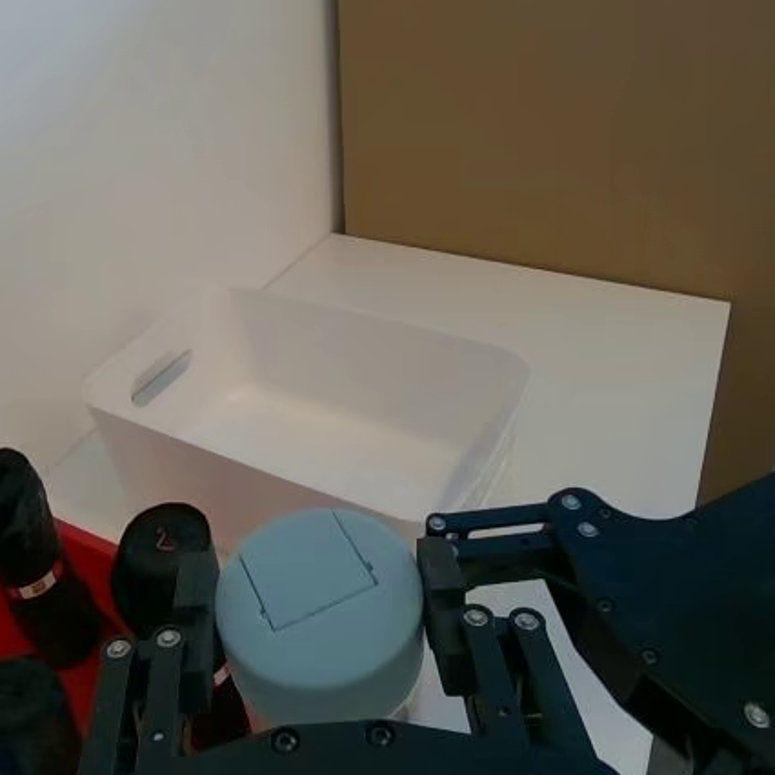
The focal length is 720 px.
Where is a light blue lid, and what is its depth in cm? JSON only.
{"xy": [319, 593], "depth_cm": 16.9}
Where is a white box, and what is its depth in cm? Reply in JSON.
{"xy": [259, 404], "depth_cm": 68.1}
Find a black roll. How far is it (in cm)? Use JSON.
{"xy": [13, 723], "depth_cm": 27.0}
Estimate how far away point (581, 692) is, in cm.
43.8
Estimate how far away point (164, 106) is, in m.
0.665
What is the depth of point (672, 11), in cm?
68.6
